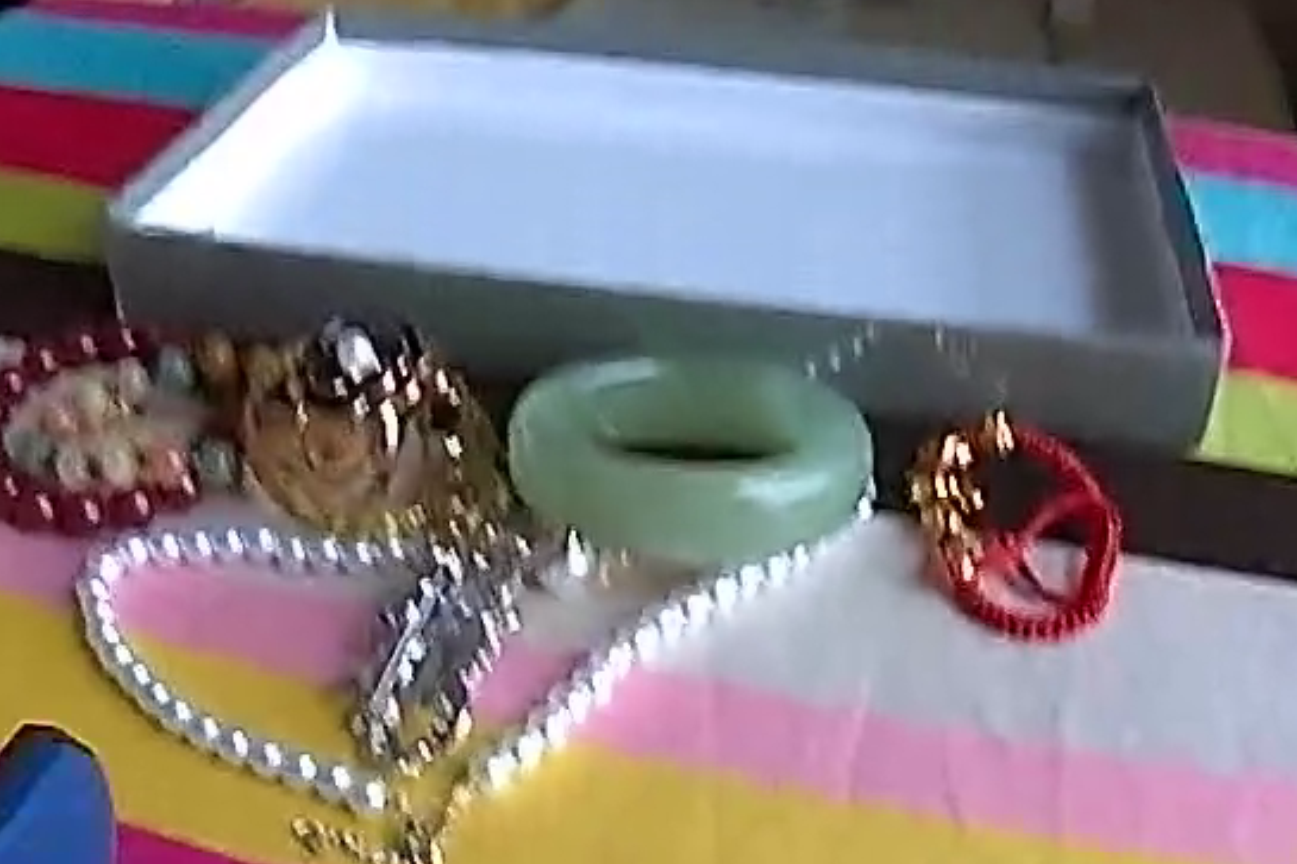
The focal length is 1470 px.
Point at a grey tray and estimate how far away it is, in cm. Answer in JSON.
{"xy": [950, 234], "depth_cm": 44.4}
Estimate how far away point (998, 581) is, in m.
0.314
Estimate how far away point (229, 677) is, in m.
0.277
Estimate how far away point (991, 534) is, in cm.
32.6
